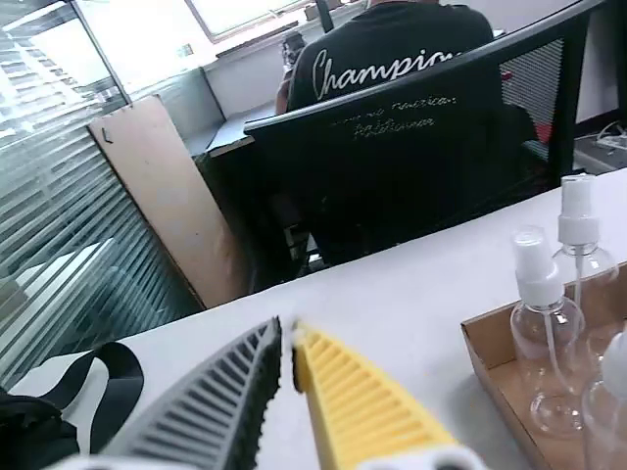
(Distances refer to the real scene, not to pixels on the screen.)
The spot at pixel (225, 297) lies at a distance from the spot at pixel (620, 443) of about one thousand two hundred forty-nine millimetres.
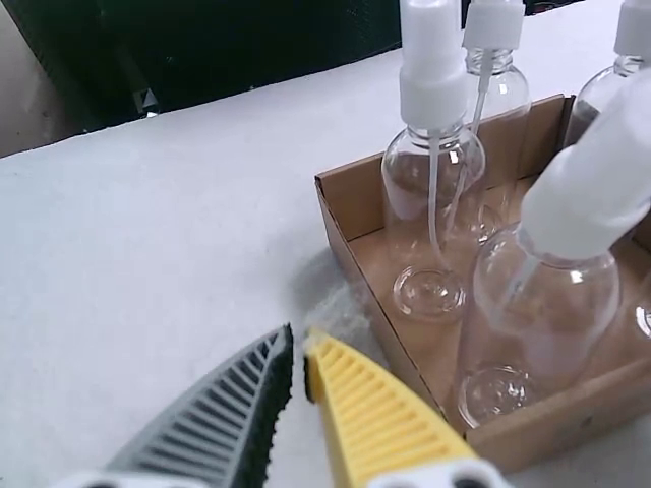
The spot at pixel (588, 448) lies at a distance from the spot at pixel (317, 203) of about one hundred eighty-seven millimetres.
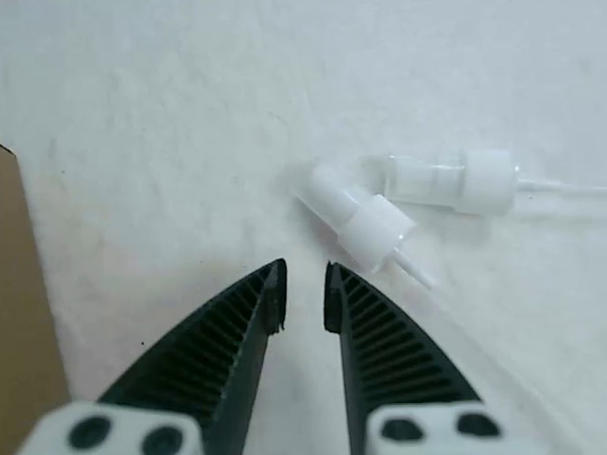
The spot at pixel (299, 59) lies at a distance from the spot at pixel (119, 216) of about ninety-nine millimetres.
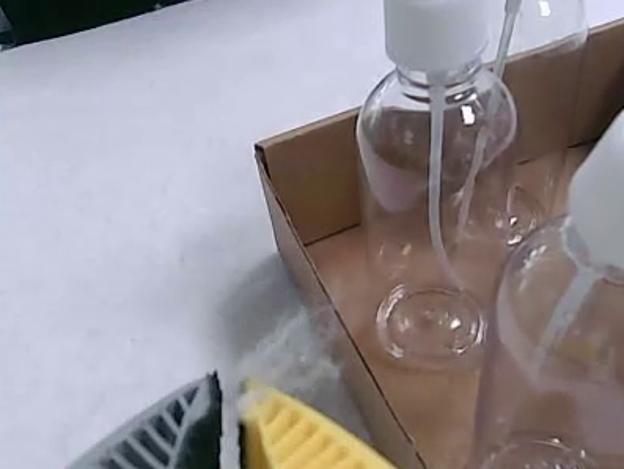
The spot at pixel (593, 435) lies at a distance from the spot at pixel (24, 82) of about three hundred twenty-eight millimetres.
